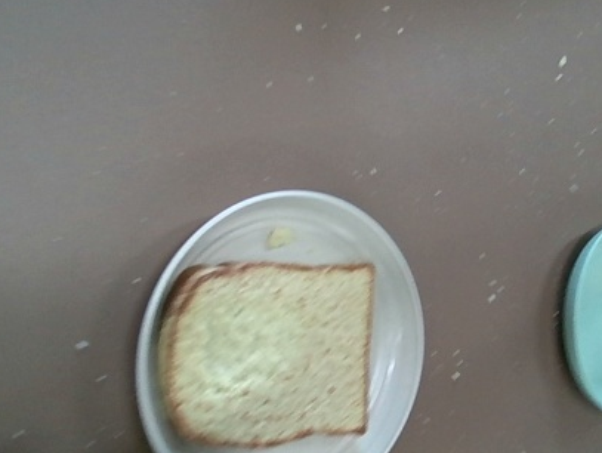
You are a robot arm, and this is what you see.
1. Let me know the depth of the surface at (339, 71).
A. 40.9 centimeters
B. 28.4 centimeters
A
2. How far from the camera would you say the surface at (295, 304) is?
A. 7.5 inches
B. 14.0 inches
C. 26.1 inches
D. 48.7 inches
B
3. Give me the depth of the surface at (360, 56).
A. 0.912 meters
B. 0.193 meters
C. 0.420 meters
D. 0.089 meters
C
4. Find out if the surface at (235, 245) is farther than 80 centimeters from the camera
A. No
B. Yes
A
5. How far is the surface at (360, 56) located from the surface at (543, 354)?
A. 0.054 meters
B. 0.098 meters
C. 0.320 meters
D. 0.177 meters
C
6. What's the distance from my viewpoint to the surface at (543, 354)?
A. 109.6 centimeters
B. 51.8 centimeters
B
